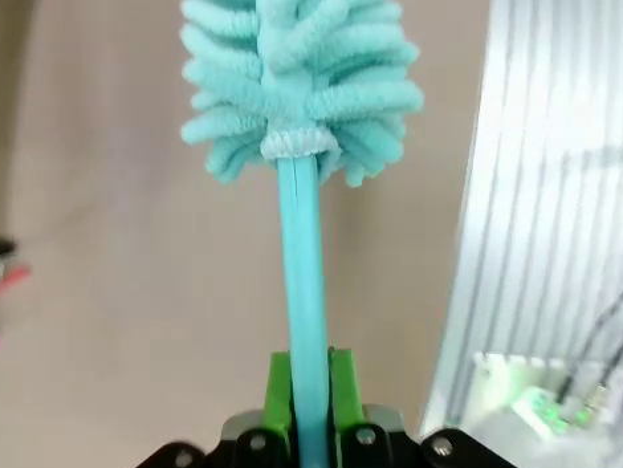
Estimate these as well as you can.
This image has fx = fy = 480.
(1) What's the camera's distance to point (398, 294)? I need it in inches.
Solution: Approximately 15.7 inches.
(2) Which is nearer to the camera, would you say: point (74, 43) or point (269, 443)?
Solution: point (269, 443)
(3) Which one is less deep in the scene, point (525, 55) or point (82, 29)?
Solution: Point (82, 29) sits closer.
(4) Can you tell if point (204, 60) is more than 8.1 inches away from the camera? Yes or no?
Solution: No.
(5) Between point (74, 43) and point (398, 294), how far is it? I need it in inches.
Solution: Just about 14.3 inches.
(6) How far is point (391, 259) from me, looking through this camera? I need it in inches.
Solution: I'd estimate 15.6 inches.
